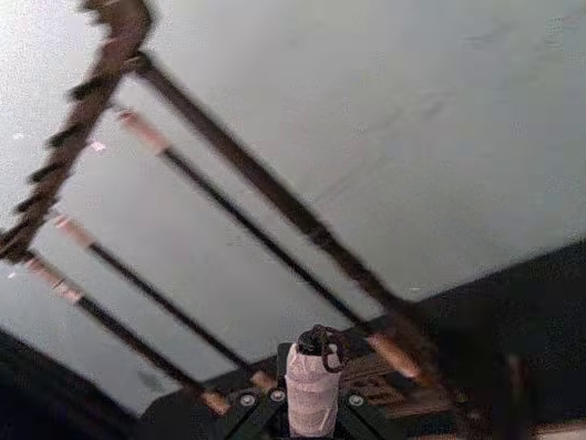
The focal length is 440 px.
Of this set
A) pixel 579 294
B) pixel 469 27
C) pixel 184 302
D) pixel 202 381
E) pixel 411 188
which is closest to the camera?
pixel 469 27

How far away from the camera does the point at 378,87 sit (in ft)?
1.114

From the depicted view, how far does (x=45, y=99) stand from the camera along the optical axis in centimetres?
45.1

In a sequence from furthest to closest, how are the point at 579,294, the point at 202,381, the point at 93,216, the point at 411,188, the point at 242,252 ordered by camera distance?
1. the point at 202,381
2. the point at 93,216
3. the point at 242,252
4. the point at 411,188
5. the point at 579,294

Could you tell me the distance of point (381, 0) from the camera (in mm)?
298

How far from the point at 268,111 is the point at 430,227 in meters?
0.185

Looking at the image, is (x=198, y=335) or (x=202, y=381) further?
(x=202, y=381)

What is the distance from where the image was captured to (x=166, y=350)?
2.478ft

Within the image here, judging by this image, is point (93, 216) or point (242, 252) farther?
point (93, 216)

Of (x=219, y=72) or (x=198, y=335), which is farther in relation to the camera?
(x=219, y=72)

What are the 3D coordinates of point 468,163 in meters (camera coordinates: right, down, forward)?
(0.143, -0.046, 0.360)

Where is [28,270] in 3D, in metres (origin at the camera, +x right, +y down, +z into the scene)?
(-0.448, 0.086, 0.718)

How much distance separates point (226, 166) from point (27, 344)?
2.584 ft

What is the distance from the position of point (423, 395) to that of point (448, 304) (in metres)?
0.160

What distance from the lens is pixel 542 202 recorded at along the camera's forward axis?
1.191ft

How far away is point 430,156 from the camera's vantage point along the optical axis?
366 mm

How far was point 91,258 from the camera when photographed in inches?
24.98

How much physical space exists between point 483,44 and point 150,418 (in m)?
0.874

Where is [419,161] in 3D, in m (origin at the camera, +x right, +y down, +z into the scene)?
(0.107, -0.050, 0.372)

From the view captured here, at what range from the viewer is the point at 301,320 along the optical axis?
0.573 m

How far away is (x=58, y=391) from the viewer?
93.9cm

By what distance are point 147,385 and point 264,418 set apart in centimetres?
85.6

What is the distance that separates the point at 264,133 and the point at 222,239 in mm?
167
